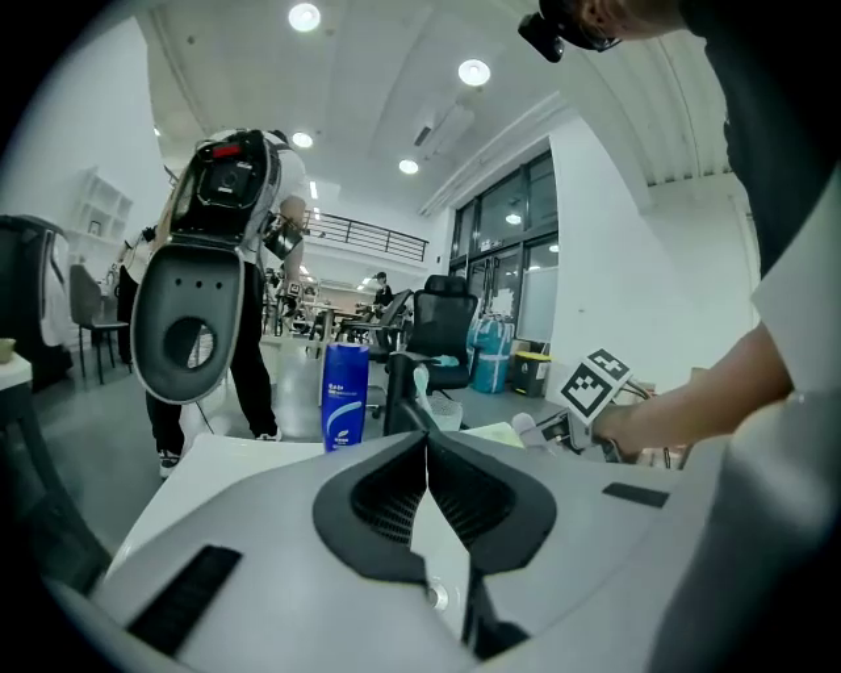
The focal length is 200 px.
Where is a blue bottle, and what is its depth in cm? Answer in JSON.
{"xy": [344, 396], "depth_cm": 24.1}
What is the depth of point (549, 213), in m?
2.81
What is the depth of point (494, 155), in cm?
329.0
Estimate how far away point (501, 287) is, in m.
3.72
